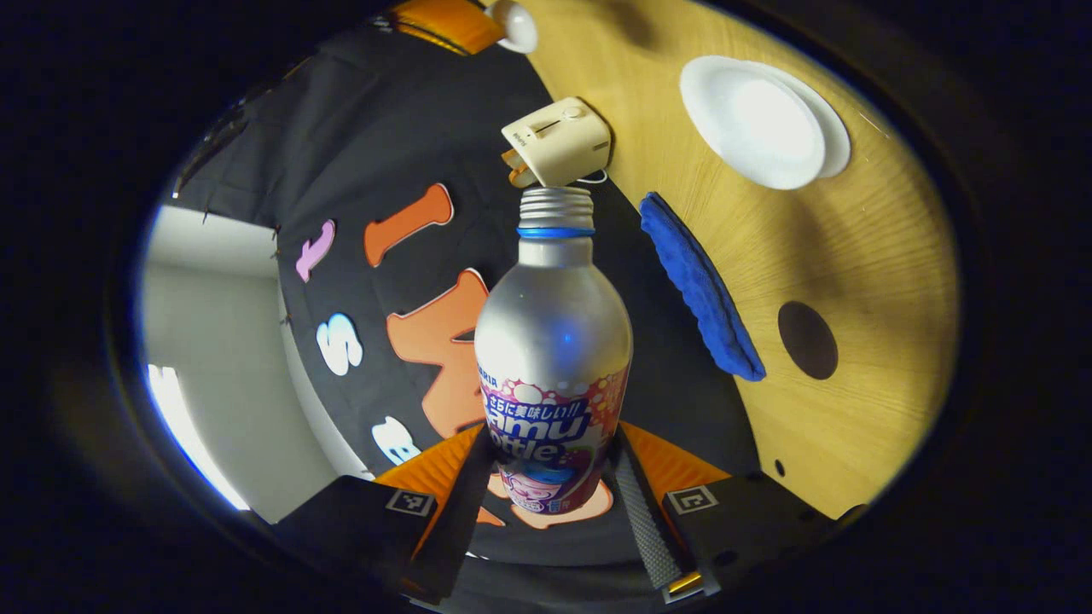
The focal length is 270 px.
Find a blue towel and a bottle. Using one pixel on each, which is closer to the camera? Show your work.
Blue towel: at (692, 271), depth ≈ 35.3 cm
Bottle: at (551, 333), depth ≈ 7.9 cm
Comparison: 7.9 < 35.3
Answer: bottle
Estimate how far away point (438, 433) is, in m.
0.59
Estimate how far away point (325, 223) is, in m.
0.61
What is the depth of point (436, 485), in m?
0.07
